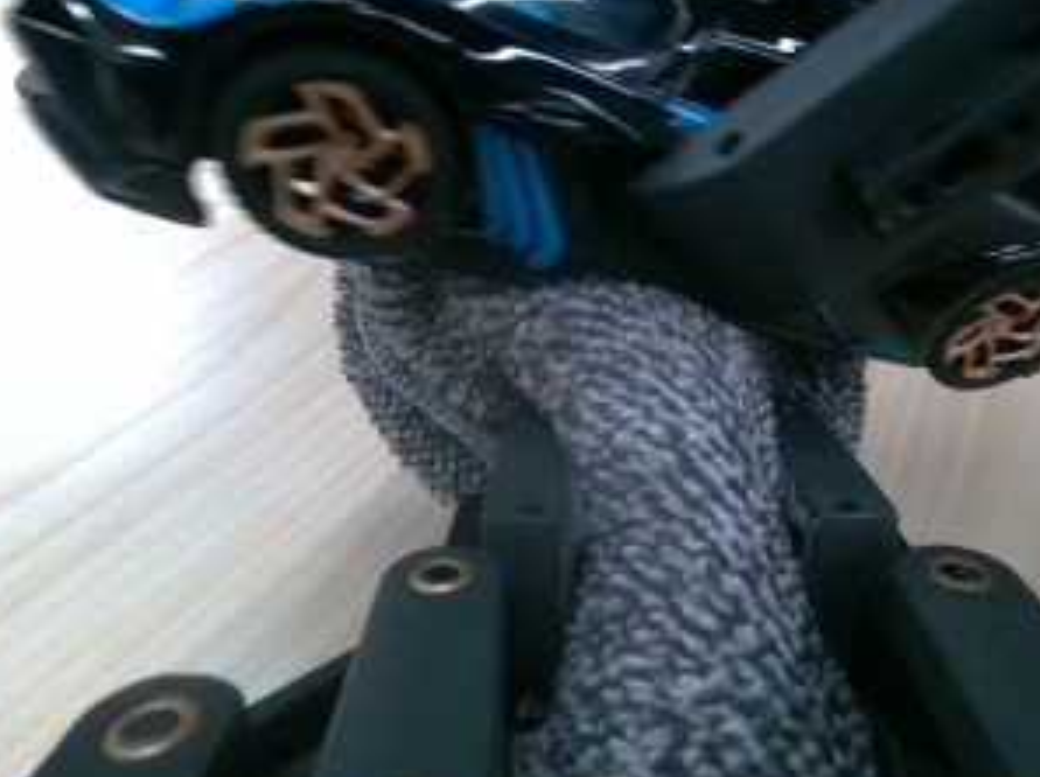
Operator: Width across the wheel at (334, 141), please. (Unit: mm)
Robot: 23 millimeters
